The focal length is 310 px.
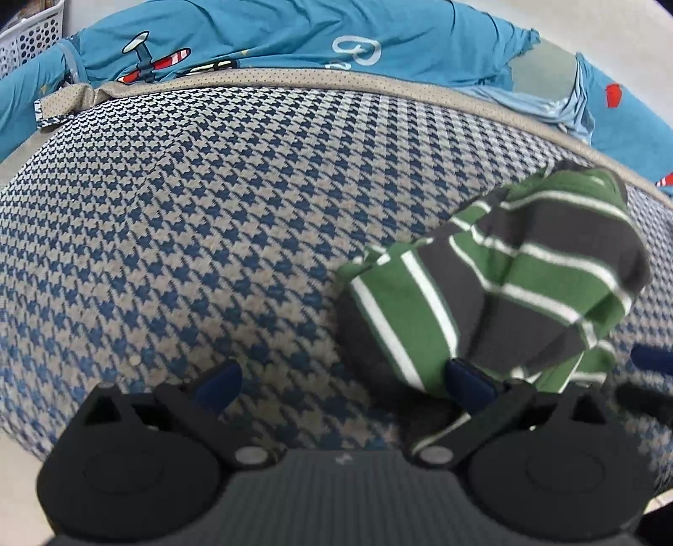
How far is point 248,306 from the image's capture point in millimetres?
196

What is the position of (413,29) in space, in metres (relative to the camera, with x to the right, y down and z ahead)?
(0.102, -0.379, 0.330)

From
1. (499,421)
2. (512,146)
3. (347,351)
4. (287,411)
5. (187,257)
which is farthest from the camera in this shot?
(512,146)

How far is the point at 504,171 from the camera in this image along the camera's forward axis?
30.8cm

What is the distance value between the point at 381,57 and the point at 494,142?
207 mm

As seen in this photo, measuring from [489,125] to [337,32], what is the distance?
26.1cm

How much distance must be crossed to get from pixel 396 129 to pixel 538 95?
0.945 feet

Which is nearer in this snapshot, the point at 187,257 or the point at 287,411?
the point at 287,411

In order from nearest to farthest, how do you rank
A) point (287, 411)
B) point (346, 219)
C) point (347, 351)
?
point (287, 411), point (347, 351), point (346, 219)

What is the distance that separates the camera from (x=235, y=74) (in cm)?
36.8

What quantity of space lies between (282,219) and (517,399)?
21.1cm

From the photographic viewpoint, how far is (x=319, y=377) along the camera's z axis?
175 mm

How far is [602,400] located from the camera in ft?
0.220

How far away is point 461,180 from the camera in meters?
0.289

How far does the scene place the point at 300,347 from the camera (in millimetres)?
184

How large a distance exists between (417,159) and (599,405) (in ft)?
0.950

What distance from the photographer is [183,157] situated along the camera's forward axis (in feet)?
0.890

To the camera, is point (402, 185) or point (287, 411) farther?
point (402, 185)

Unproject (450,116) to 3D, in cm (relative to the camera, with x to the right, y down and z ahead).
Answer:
(14.6, -23.7, 36.4)

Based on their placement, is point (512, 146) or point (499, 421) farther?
point (512, 146)

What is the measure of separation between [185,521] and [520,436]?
70 millimetres

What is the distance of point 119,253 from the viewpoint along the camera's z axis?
0.199m

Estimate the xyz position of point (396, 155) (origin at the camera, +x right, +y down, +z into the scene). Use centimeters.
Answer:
(5.4, -13.8, 29.9)
